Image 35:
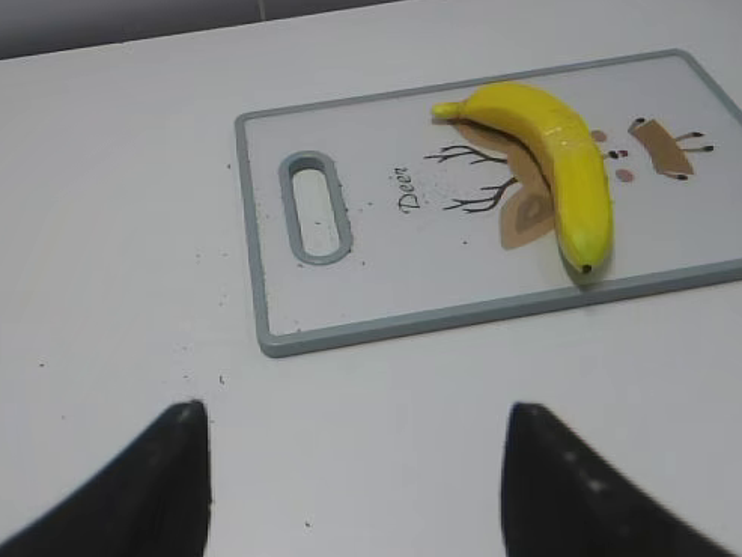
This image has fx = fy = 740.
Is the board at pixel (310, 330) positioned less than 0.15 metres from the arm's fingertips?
no
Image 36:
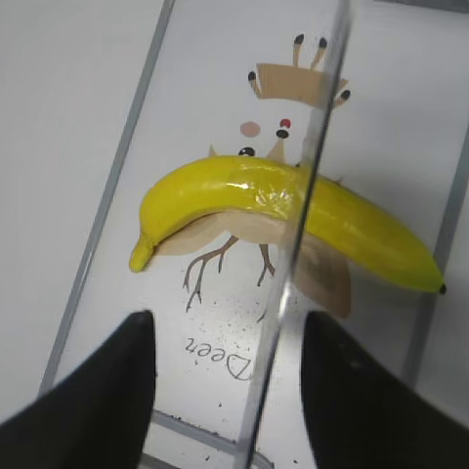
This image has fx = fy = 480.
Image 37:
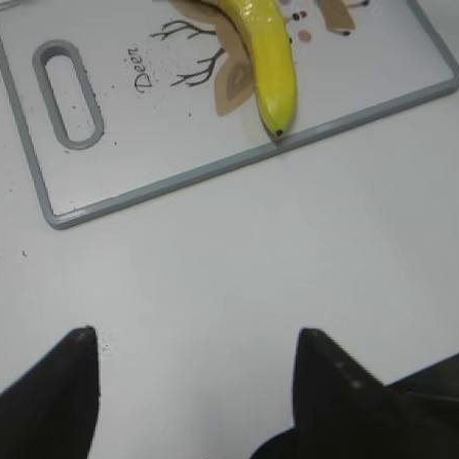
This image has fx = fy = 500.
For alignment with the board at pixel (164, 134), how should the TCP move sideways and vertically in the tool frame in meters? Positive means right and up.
-0.023, 0.003
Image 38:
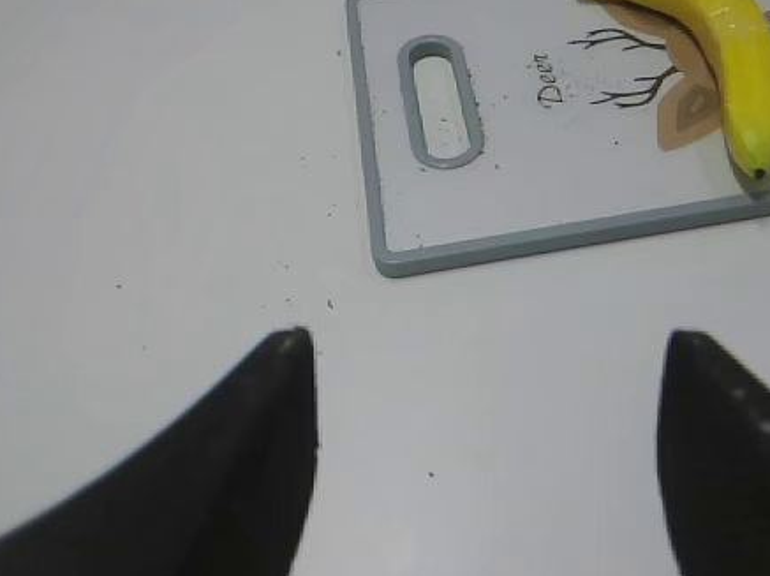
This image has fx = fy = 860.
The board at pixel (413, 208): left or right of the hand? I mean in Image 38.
left
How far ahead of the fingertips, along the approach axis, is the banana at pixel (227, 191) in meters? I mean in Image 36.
0.162
